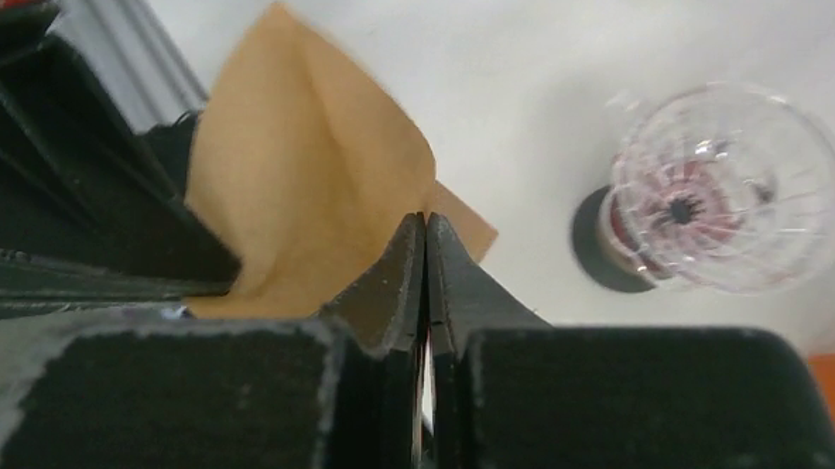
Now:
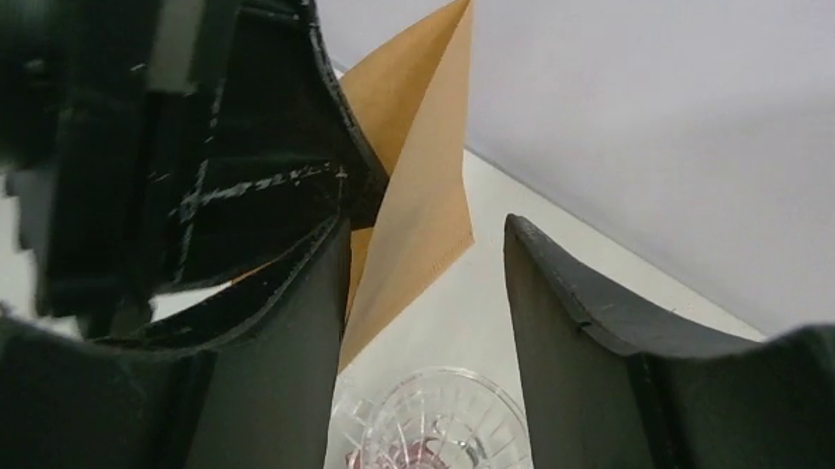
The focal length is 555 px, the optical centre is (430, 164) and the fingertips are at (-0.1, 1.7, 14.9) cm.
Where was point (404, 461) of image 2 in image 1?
[676, 176]
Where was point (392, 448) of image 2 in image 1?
[663, 157]
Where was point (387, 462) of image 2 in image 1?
[655, 169]
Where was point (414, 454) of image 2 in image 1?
[688, 173]
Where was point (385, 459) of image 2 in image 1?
[652, 165]
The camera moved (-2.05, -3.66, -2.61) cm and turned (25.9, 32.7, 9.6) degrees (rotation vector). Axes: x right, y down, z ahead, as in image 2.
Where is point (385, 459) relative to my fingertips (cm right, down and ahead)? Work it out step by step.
Match in image 1: (652, 165)
Lens distortion: small
With the camera's turn undone = (652, 165) rotated by (-25.9, -32.7, -9.6) degrees = (344, 420)
Shift in x = 344 − 385 = -41 px
Pixels from centre = 344 − 430 = -86 px
Depth = (focal length × move right − pixels from centre × move ahead) ÷ shift = (555 × (-2.05) − (-86) × (-2.61)) ÷ (-41) = (-1137.75 − 224.46) ÷ (-41) = -1362.21 ÷ (-41) = 33.2 cm
Right of the camera ≈ -2.7 cm
Down from the camera ≈ 17.9 cm
From the fingertips = (right, down, depth) − fingertips = (-2.7, 17.9, 33.2) − (-0.1, 1.7, 14.9) = (-2.6, 16.2, 18.3) cm
Between the fingers? no
